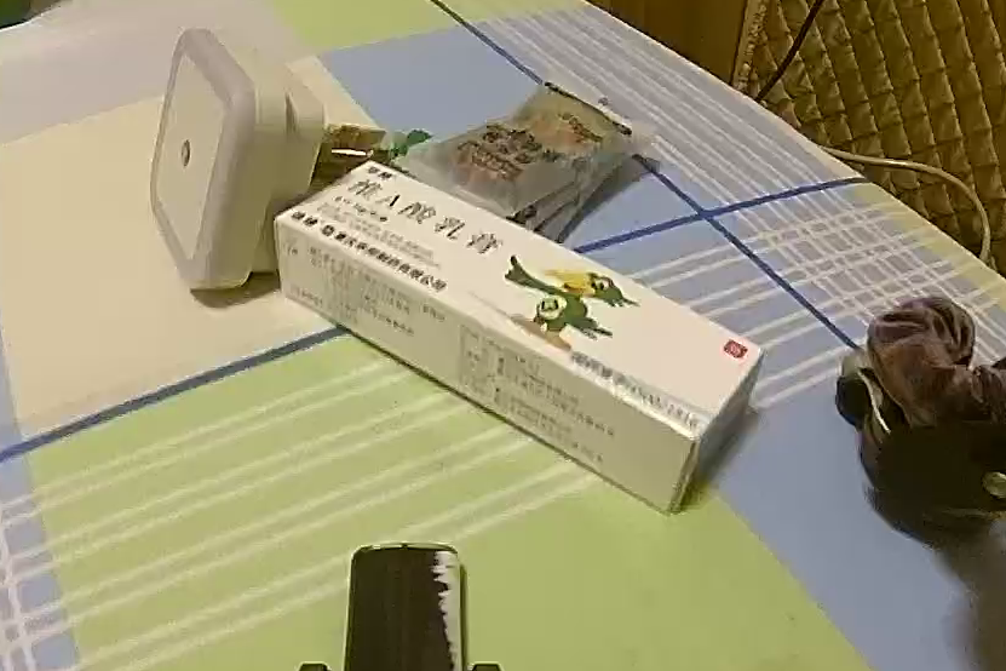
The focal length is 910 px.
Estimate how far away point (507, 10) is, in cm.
39.6
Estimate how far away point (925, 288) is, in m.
0.260
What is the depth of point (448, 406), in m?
0.225
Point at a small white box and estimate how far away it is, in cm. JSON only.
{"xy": [559, 344], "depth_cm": 20.0}
